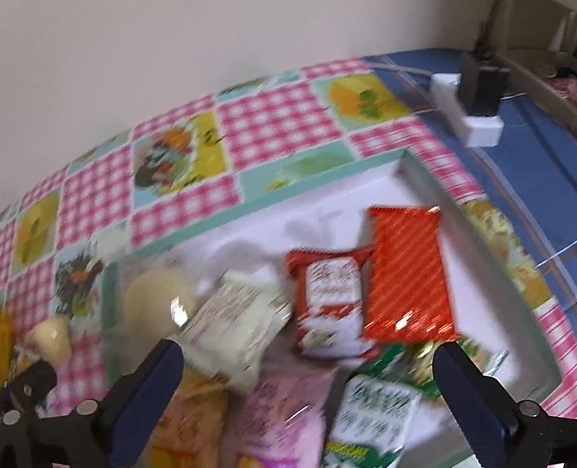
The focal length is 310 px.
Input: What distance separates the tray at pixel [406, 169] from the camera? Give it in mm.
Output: The camera is 262mm from the tray at pixel [406, 169].
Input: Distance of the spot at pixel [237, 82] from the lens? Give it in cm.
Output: 40.1cm, roughly.
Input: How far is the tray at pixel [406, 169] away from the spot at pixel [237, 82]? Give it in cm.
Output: Roughly 27.6cm in a straight line.
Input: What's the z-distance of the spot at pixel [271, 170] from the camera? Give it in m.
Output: Estimated at 0.305m.
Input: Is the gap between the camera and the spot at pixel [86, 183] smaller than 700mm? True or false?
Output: true
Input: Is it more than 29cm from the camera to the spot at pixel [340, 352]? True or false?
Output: false
